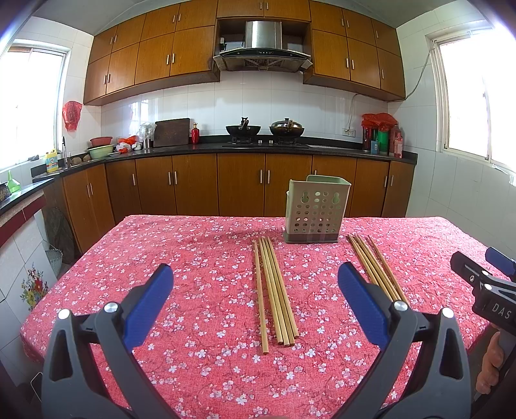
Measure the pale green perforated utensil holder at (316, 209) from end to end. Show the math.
True size ~ 15.7 cm
Edge pixels: (313, 243), (320, 175)
Size in the image = sqrt((320 - 313)**2 + (243 - 175)**2) = 68 px
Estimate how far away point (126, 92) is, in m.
1.519
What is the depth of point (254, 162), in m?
1.515
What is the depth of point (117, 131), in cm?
187.3
